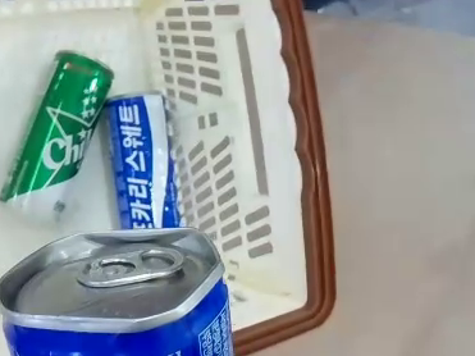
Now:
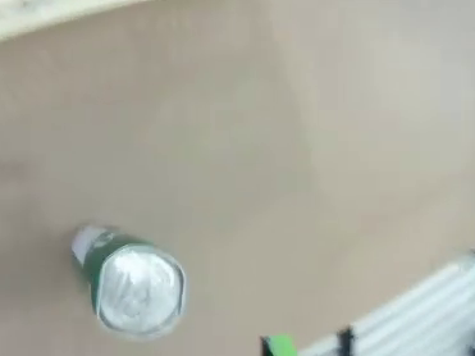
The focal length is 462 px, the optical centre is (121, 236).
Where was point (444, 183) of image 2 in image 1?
out of view
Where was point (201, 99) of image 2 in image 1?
out of view
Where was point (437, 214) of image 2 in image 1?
out of view
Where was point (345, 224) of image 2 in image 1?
out of view
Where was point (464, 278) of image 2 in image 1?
out of view
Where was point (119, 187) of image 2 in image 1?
out of view
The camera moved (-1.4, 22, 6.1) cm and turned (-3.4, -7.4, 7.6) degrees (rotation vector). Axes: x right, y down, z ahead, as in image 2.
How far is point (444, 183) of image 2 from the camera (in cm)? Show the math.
Same point in image 1: out of view, so can't triangulate
Depth ≈ 43.2 cm
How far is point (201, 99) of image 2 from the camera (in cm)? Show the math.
Same point in image 1: out of view, so can't triangulate
Depth ≈ 37.0 cm
